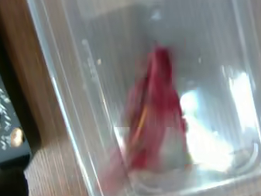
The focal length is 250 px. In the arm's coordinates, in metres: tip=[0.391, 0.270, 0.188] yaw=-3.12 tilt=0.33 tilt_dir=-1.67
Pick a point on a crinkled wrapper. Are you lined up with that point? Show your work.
Crinkled wrapper: pixel (155, 119)
Where the gripper would land: (140, 101)
Offset right in the picture ≈ 0.017 m
Offset up in the picture ≈ -0.020 m
Picture right, in the arm's axes = (cos(yaw), sin(yaw)) = (cos(-3.12), sin(-3.12)) = (-1.000, -0.022)
Picture up, in the arm's axes = (-sin(yaw), cos(yaw)) = (0.022, -1.000)
Move = offset right × picture right + offset up × picture up = 0.017 × (-1.000, -0.022) + (-0.020) × (0.022, -1.000) = (-0.017, 0.020) m
Goal = tip + move = (0.391, 0.270) + (-0.017, 0.020) = (0.374, 0.290) m
Distance to move = √((-0.017)² + 0.020²) = 0.026 m
Lined up (within 0.02 m)? 0.026 ≥ 0.02, so no
